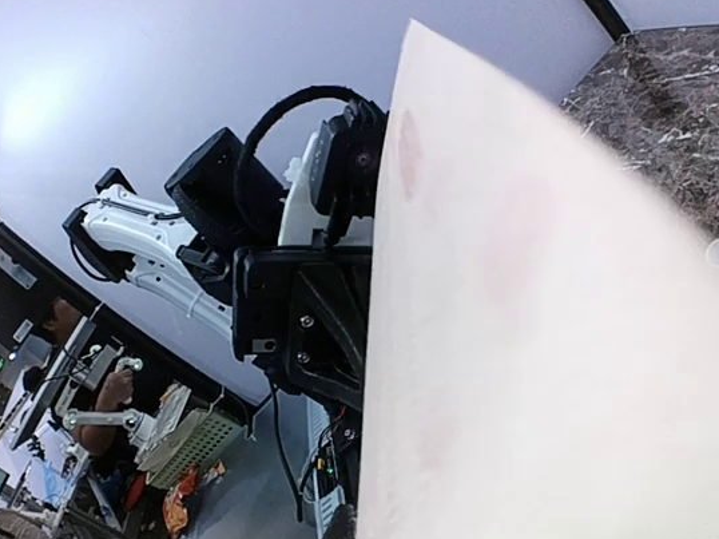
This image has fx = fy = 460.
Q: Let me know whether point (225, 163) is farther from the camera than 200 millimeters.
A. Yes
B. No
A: A
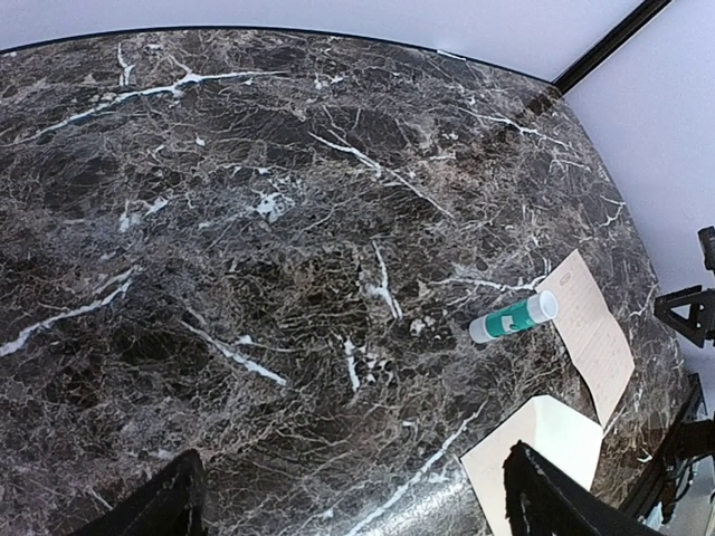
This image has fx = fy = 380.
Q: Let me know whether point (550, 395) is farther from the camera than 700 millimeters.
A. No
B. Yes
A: A
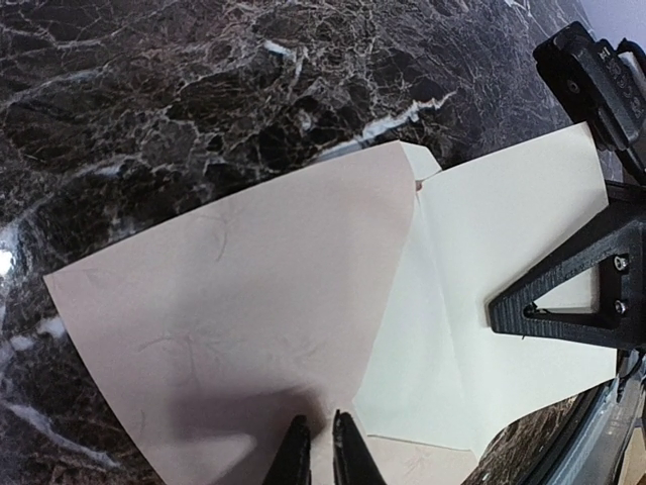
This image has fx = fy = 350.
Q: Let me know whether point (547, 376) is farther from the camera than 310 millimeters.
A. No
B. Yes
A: A
